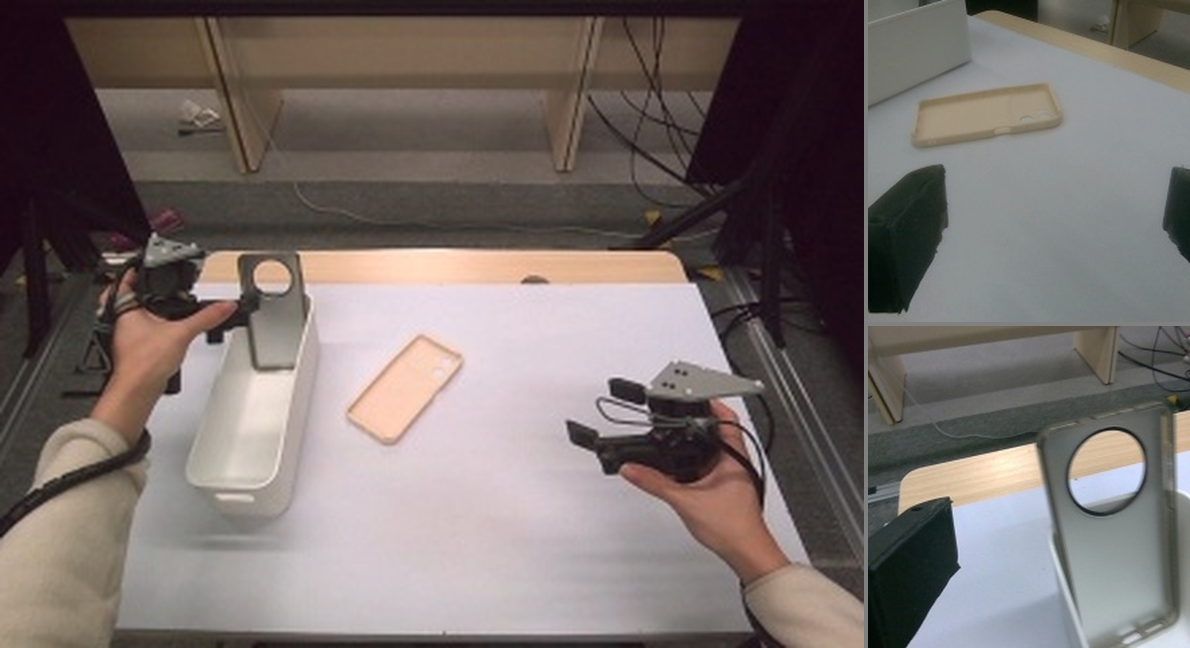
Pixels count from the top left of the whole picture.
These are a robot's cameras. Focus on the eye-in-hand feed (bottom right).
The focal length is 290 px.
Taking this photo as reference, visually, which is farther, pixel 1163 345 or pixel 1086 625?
pixel 1163 345

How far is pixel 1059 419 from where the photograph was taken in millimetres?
1527

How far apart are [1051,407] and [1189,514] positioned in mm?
1510

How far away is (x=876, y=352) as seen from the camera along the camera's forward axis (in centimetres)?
141.0

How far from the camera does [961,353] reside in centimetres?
216.8

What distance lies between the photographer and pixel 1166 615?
21.2 cm

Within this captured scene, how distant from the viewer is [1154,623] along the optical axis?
0.211 meters

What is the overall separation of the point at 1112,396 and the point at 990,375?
0.805 meters

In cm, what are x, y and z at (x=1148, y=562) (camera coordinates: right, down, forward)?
(8.3, 5.2, 19.1)

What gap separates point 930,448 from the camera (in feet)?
4.870

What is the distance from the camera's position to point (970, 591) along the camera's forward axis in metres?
0.257

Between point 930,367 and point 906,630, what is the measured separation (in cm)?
224.8

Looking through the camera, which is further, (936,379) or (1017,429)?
(936,379)

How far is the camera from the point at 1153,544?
7.33 inches

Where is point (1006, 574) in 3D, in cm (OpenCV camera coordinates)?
(-1.9, 7.8, 26.2)

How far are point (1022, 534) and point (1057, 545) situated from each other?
4.88 inches

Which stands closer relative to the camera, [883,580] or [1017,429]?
[883,580]
